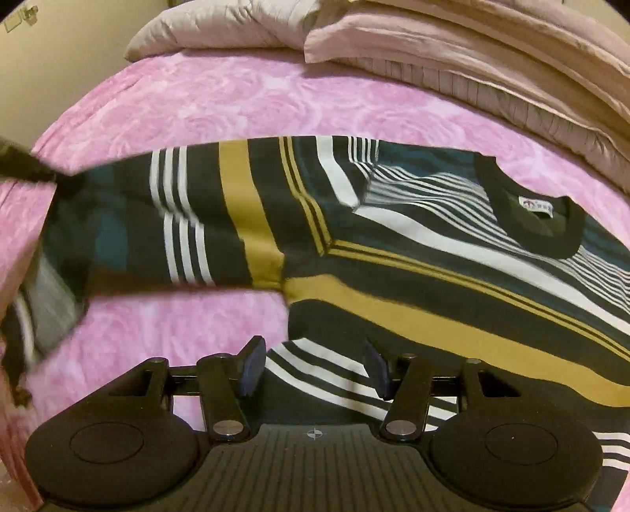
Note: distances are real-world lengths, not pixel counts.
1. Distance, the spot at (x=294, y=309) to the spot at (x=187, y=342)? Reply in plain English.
The spot at (x=187, y=342) lies at a distance from the spot at (x=294, y=309) of about 107 mm.
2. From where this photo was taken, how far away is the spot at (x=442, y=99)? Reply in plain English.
The spot at (x=442, y=99) appears at a camera distance of 441 mm.
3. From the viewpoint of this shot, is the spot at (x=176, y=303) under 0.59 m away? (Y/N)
Y.
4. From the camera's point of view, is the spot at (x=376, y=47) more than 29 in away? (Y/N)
N.
